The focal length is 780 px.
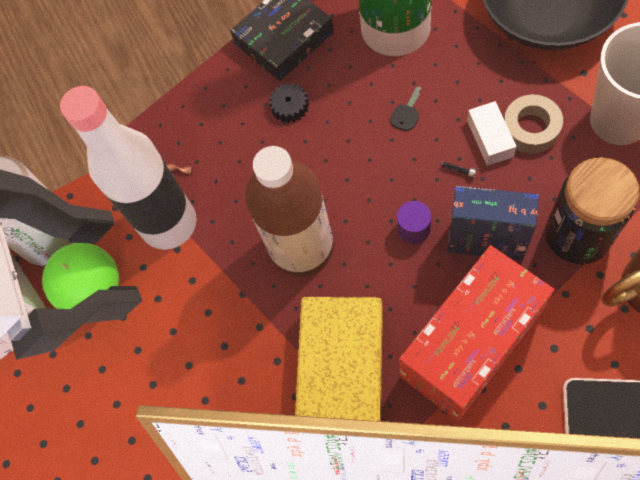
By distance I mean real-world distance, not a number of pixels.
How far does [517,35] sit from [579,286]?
0.843ft

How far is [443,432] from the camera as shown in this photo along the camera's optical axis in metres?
0.48

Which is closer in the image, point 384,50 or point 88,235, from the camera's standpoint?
point 88,235

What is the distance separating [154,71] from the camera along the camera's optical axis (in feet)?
6.07

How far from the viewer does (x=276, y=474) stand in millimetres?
579

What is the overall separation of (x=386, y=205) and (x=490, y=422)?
0.23 meters

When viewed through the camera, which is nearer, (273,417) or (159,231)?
(273,417)

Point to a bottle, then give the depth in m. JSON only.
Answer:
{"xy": [289, 213], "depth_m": 0.637}

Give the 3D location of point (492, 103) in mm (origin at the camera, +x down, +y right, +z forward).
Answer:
(-137, 174, 785)

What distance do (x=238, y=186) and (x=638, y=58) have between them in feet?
1.34

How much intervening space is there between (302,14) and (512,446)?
1.757ft

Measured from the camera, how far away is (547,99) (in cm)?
78.3

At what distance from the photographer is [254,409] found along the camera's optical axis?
719 mm

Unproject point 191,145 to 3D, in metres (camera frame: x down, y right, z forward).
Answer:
(-0.101, -0.137, 0.830)

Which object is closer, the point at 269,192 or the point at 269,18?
the point at 269,192

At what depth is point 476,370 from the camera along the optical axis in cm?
63.8

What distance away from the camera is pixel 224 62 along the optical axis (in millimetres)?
864

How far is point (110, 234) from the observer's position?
0.80m
